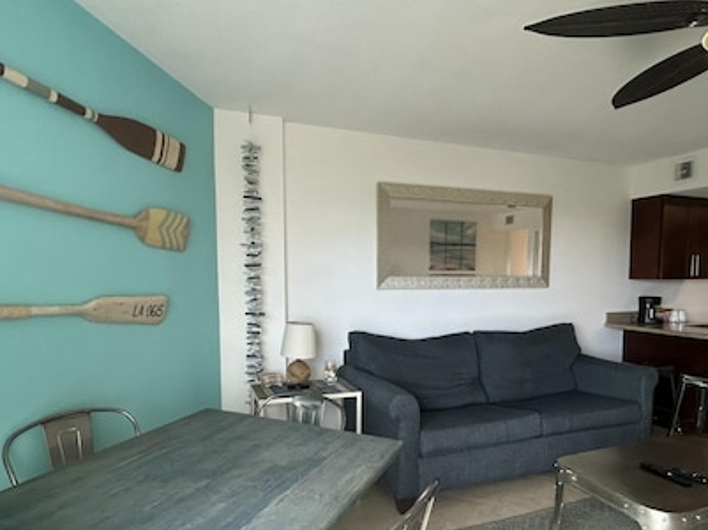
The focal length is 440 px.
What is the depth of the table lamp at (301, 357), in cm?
274.6
